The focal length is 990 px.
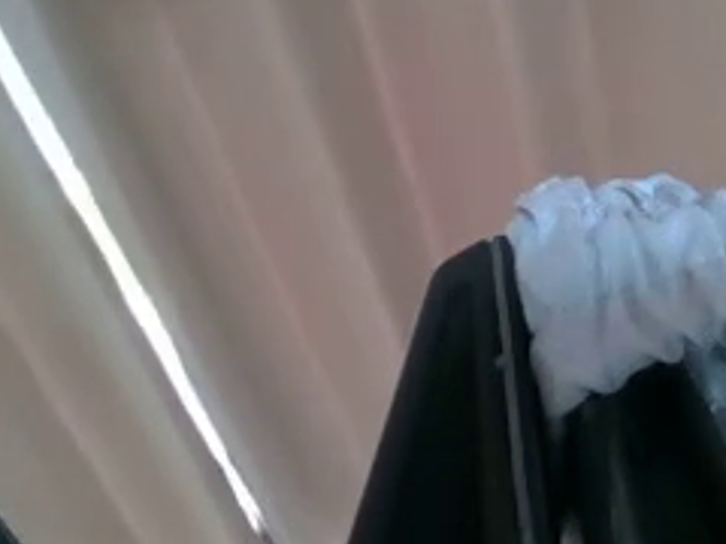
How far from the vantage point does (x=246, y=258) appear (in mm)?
966

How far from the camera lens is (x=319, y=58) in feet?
2.85

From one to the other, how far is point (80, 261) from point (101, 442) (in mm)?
226

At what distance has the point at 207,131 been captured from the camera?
882 mm

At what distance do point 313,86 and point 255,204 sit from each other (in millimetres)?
128

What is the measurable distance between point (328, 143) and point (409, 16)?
0.14m

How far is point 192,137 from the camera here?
0.88 metres

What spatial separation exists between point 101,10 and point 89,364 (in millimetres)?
357

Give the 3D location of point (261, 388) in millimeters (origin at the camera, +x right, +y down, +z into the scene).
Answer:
(-108, 127, 1060)

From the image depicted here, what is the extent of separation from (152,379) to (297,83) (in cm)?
34.6

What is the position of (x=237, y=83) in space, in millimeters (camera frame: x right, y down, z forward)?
(-107, -162, 863)

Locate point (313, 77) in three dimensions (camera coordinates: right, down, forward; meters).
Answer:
(-0.043, -0.171, 0.876)

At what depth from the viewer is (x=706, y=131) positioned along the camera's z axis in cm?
101.6

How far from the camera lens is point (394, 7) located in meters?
0.86

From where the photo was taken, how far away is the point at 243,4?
82.6 cm

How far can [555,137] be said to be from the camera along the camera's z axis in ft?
3.19

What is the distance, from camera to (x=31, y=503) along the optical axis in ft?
3.46

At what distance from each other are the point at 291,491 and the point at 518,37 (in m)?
0.58
